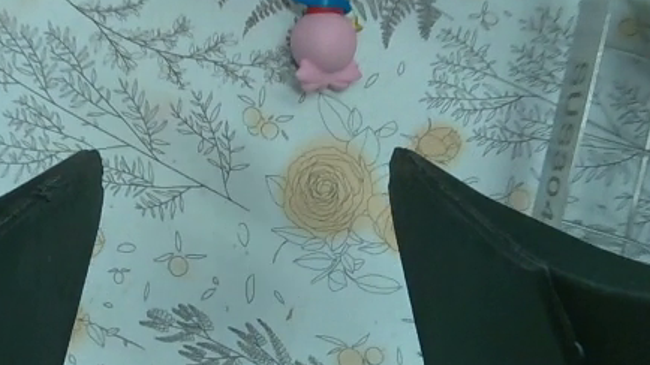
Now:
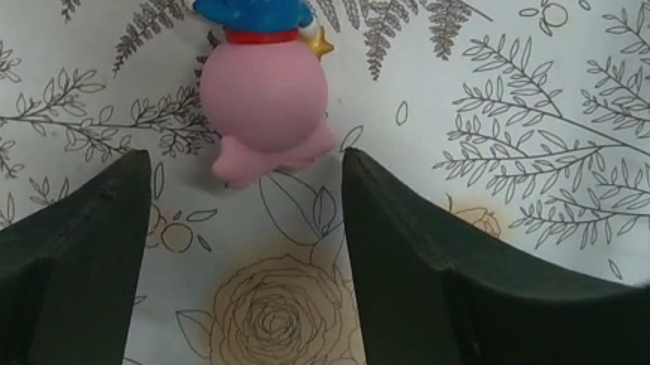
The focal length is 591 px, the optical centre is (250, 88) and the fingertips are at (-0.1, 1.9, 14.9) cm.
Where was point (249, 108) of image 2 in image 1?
[316, 44]
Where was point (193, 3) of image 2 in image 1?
out of view
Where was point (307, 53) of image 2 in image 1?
[349, 26]
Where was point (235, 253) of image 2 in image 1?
[302, 142]
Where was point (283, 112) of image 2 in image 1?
[335, 50]
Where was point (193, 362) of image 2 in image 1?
[273, 208]
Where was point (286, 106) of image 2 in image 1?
[337, 47]
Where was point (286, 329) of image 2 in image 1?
[330, 193]
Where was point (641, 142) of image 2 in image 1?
[547, 95]
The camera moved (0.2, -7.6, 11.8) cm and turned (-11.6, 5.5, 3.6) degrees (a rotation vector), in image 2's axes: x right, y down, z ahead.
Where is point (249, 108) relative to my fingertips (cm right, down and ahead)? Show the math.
In image 1: (316, 44)
Lens distortion: small
Without the rotation = (316, 44) rotated by (11.6, -5.5, -3.6) degrees = (253, -82)
Disparity in y = -82 − 108 = -190 px
Pixels from centre = -82 − 88 = -170 px
Depth = (focal length × move down − pixels from centre × move ahead) ÷ disparity = (591 × (-7.6) − (-170) × 11.8) ÷ (-190) = (-4491.6 − (-2006)) ÷ (-190) = -2485.6 ÷ (-190) = 13.1 cm
Right of the camera = (x − centre x) × depth ÷ focal length = (249 − 250) × 13.1 ÷ 591 = 0.0 cm
Down from the camera = (y − centre y) × depth ÷ focal length = (108 − 88) × 13.1 ÷ 591 = 0.4 cm
From the fingertips = (right, down, depth) − fingertips = (0.0, 0.4, 13.1) − (-0.1, 1.9, 14.9) = (0.1, -1.5, -1.8) cm
Between the fingers? no
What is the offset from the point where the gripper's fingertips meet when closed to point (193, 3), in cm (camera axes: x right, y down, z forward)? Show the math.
In image 1: out of view, so can't triangulate
Depth by eye ≈ 13.4 cm
Right of the camera = (x − centre x) × depth ÷ focal length = (193 − 250) × 13.4 ÷ 591 = -1.3 cm
Down from the camera = (y − centre y) × depth ÷ focal length = (3 − 88) × 13.4 ÷ 591 = -1.9 cm
From the fingertips = (right, down, depth) − fingertips = (-1.3, -1.9, 13.4) − (-0.1, 1.9, 14.9) = (-1.2, -3.8, -1.5) cm
Between the fingers? no
